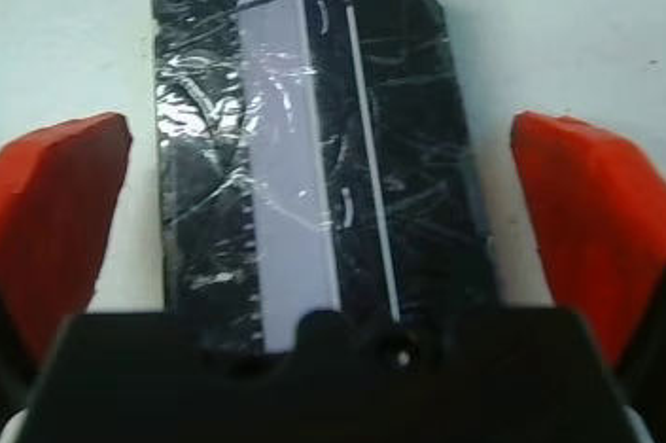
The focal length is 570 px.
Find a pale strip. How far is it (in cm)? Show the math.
Pixel: (315, 146)
Endpoints: (251, 168), (323, 161)
Span in pixels = sqrt((323 - 251)^2 + (168 - 161)^2) = 72 px
Real span ≈ 1.3 cm
Depth = focal length * real span / span in pixels = 570 * 1.3 / 72 = 10.3 cm
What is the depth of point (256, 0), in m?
0.115
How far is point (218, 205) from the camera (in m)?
0.104
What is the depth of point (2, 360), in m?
0.079
